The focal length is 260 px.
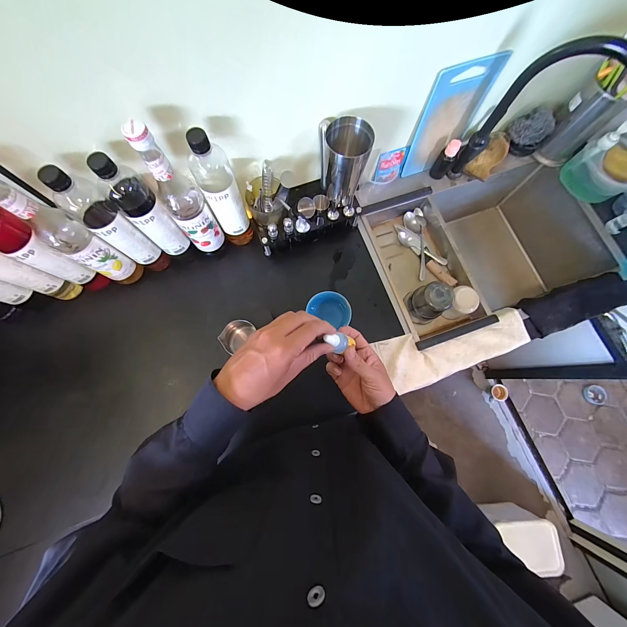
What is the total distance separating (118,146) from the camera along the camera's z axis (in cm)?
41.0

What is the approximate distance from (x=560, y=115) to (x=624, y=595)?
1981mm

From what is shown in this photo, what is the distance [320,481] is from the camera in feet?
0.98

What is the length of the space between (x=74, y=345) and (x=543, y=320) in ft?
3.60

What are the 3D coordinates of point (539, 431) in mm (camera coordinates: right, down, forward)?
(1366, 716, 1604)

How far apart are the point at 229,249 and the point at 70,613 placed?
2.000 ft

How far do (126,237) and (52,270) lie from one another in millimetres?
174

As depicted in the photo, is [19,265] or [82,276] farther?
[82,276]

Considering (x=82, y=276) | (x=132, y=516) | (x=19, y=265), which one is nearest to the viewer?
(x=132, y=516)

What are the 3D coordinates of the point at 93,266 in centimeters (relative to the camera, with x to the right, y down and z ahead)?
(-43.7, -9.3, 52.7)

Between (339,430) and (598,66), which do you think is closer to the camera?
(339,430)

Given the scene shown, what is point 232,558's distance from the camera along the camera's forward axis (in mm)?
202

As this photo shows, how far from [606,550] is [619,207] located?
1.60 metres

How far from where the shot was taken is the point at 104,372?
591 millimetres

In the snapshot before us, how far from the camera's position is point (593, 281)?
2.195 feet

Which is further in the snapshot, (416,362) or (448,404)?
(448,404)

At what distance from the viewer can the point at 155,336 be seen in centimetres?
62.2

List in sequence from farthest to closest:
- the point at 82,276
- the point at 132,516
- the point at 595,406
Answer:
the point at 595,406
the point at 82,276
the point at 132,516

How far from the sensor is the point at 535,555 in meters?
1.15

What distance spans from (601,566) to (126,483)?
2133 mm

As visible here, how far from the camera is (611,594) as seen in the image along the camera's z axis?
4.073 ft

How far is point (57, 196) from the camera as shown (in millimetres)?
405

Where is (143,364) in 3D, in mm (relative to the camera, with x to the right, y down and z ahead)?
(-388, 116, 603)
